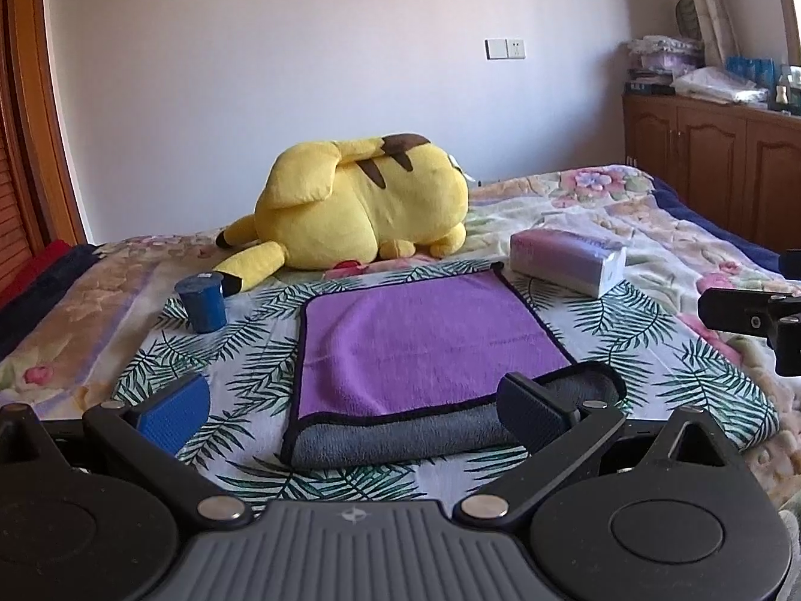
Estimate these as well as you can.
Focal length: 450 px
<question>Roughly how far is the leaf-print cloth at pixel (244,344) from the blue cup at pixel (201,303) in the actual scene? Report lengths in cm. Format: JSON</question>
<answer>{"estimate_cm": 8.0}</answer>
<question>Would you say the tissue pack at pixel (568,261) or the yellow plush toy at pixel (364,206) is farther from the camera? Format: JSON</question>
<answer>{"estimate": "yellow plush toy"}</answer>
<question>What's the depth of the purple towel at pixel (421,338) in this frame? Report lengths in cm. Format: JSON</question>
<answer>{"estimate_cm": 48.5}</answer>
<question>What's the distance from my viewpoint to the leaf-print cloth at pixel (244,344)? Report lengths in cm. Format: JSON</question>
<answer>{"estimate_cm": 52.6}</answer>
<question>What would you say the width of the yellow plush toy at pixel (364,206) is? Report lengths in cm. Format: JSON</question>
<answer>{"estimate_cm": 21.3}</answer>
